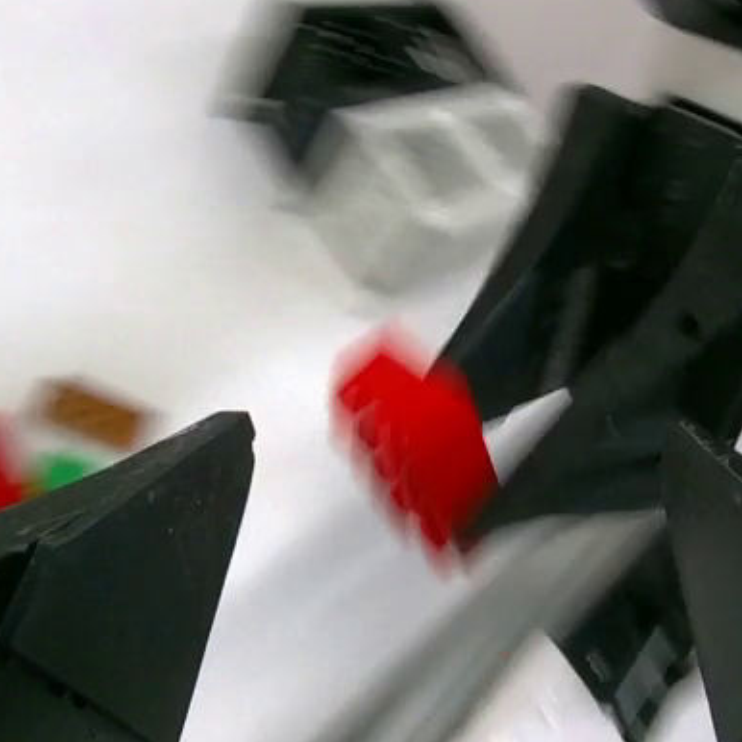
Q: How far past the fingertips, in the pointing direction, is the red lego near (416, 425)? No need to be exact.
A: 2cm.
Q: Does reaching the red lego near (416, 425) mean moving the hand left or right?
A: Left.
